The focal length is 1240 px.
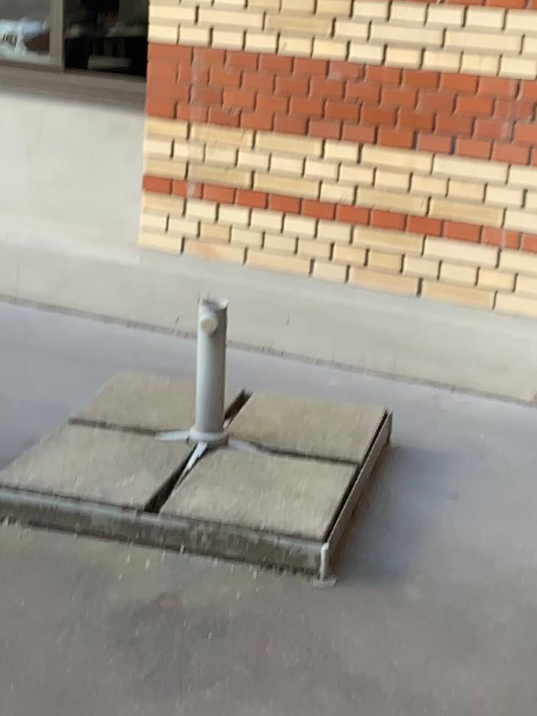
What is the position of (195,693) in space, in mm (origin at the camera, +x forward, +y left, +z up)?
(2486, 140, -643)

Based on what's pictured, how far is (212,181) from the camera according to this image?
4.44m

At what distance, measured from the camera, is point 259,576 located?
2927 millimetres

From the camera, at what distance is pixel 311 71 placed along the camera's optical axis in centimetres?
416

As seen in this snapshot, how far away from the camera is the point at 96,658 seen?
8.45 feet

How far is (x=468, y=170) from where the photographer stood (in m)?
4.01

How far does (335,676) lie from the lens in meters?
2.56

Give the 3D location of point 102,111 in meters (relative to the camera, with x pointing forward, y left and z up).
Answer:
(4.76, 0.65, 0.95)

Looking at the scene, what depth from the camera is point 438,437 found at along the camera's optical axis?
12.4 ft

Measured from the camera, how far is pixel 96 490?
3123 millimetres

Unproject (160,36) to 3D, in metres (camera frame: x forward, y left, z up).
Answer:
(4.36, 0.39, 1.15)

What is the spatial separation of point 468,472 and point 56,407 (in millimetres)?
1270

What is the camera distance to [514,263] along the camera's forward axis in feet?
13.3
